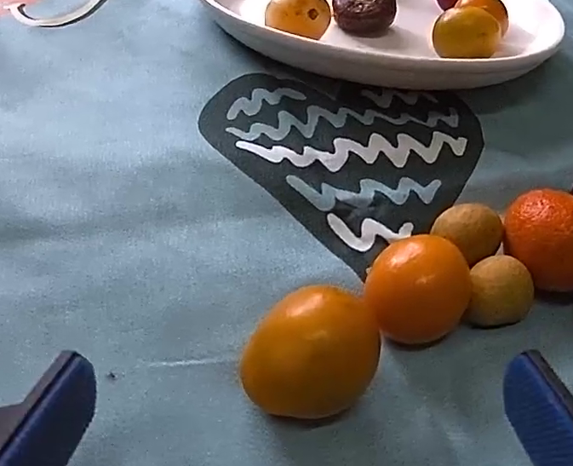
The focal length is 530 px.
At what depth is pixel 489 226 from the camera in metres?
0.185

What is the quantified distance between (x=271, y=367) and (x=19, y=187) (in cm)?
14.3

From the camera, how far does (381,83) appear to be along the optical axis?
261mm

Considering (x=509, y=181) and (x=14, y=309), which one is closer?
(x=14, y=309)

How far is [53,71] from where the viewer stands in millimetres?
276

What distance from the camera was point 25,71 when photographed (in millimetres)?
272

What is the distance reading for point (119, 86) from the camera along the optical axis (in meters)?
0.272

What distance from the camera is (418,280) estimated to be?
161 mm

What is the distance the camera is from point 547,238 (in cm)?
17.2

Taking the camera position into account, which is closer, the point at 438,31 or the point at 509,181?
the point at 509,181

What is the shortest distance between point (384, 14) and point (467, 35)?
6.2 cm

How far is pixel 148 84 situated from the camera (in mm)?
276

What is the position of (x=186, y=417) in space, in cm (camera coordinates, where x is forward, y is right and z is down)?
(15.2, -3.1, 5.6)

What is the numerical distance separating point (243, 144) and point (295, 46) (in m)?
0.059

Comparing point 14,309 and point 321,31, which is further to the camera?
point 321,31

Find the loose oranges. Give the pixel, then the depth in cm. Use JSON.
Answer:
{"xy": [312, 363], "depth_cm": 13.7}

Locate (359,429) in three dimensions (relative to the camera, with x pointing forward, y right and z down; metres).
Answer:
(0.152, 0.022, 0.060)

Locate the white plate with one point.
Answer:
(541, 42)

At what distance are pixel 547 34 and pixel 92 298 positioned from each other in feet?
1.022
